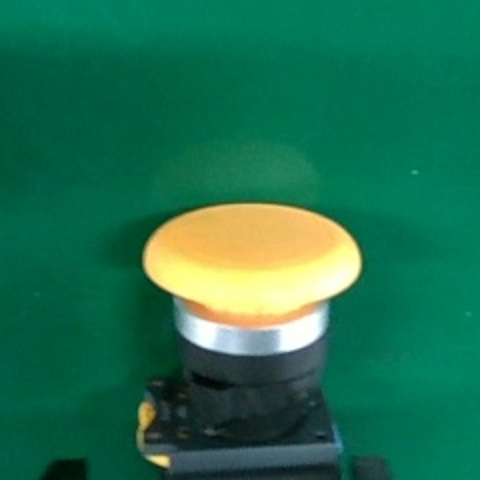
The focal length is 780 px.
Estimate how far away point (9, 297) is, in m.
0.157
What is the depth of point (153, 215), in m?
0.155
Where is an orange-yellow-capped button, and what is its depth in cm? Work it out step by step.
Location: (251, 265)
Edge pixels: (145, 265), (361, 265)
Size in pixels = 361 - 145 = 216 px
Physical size ≈ 4.0 cm
Depth = focal length * physical size / size in pixels = 780 * 4.0 / 216 = 14.4 cm
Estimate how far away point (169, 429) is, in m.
0.150
